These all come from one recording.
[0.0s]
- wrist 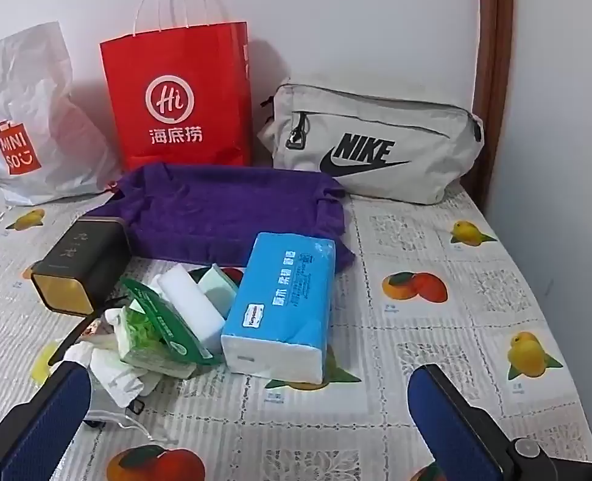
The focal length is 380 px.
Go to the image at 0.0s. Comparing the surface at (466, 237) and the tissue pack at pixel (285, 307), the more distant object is the surface at (466, 237).
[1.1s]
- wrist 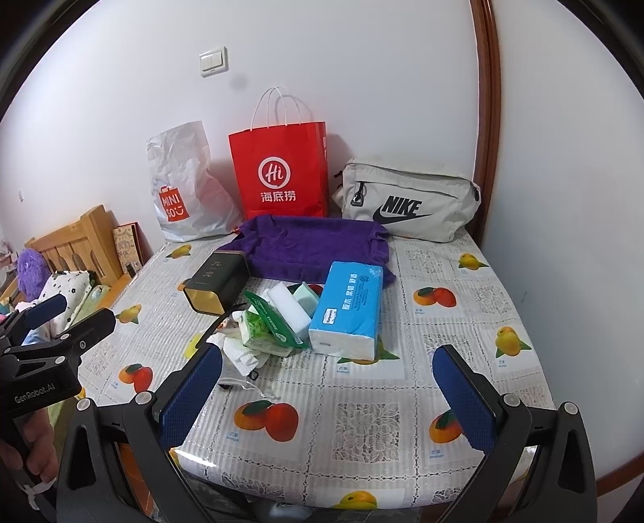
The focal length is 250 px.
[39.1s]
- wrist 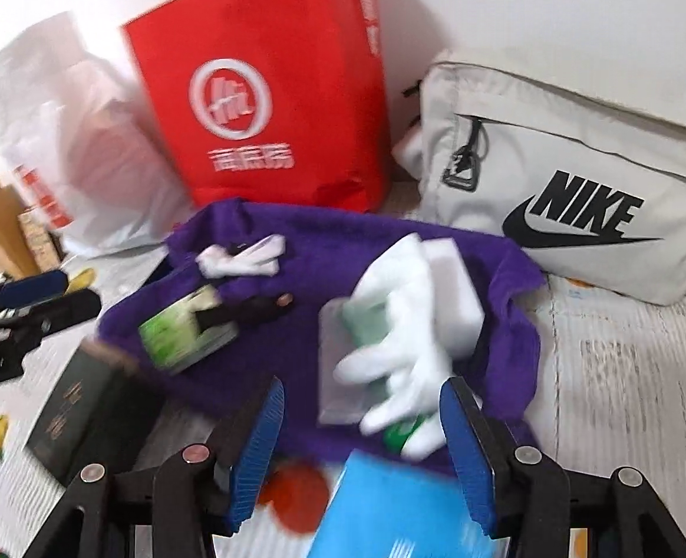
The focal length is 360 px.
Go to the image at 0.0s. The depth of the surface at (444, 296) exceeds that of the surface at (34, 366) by 11 cm.
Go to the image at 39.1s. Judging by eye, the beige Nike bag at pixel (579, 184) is 24 cm from the camera.
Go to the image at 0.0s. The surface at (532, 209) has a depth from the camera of 61 cm.
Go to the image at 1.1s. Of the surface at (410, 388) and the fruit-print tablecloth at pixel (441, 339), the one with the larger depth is the fruit-print tablecloth at pixel (441, 339).
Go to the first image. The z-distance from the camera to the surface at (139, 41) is 51 cm.
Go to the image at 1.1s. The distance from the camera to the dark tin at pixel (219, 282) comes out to 40 cm.
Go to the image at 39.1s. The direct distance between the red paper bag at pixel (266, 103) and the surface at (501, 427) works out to 31 cm.
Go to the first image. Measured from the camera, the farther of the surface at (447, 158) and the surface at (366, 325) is the surface at (447, 158).
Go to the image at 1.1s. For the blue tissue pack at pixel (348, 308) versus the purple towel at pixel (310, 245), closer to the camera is the blue tissue pack.
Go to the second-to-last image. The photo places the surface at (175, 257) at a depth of 60 cm.
